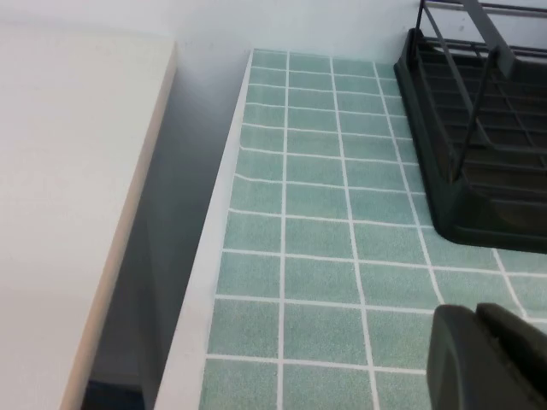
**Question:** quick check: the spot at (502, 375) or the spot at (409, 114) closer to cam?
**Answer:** spot at (502, 375)

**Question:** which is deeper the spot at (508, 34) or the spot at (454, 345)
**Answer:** spot at (508, 34)

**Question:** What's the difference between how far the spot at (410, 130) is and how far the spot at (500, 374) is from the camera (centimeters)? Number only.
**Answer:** 41.7

